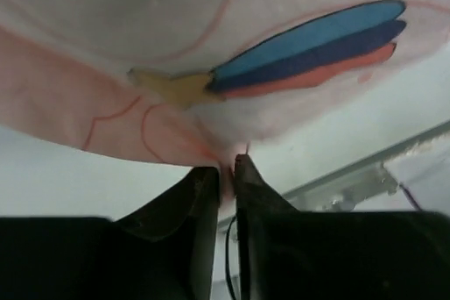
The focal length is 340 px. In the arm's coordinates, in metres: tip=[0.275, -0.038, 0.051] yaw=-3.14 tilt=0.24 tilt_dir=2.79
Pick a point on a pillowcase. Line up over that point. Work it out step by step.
Pillowcase: pixel (221, 11)
Spot straight below the gripper: (210, 87)
Offset right in the picture ~ 0.008 m
Offset up in the picture ~ 0.045 m
Picture right, in the arm's axes = (cos(yaw), sin(yaw)) = (cos(-3.14), sin(-3.14)) = (-1.000, -0.002)
Picture up, in the arm's axes = (-sin(yaw), cos(yaw)) = (0.002, -1.000)
Move = offset right * picture right + offset up * picture up = 0.008 * (-1.000, -0.002) + 0.045 * (0.002, -1.000) = (-0.008, -0.045) m
Target = tip + move = (0.275, -0.038) + (-0.008, -0.045) = (0.267, -0.083) m
Distance to move = sqrt((-0.008)**2 + (-0.045)**2) = 0.046 m
Already lined up (within 0.02 m)? 0.046 >= 0.02, so no
